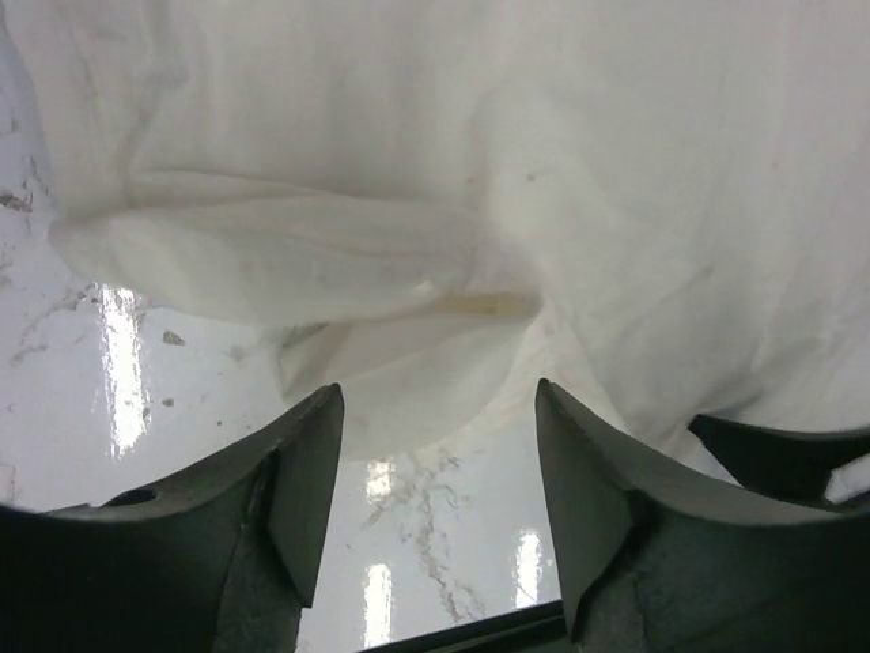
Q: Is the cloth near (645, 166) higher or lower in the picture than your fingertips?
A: Higher.
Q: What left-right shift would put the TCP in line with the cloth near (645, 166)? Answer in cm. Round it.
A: Right by 13 centimetres.
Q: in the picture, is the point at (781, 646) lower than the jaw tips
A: Yes.
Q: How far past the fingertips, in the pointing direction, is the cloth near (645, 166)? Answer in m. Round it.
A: 0.22 metres.
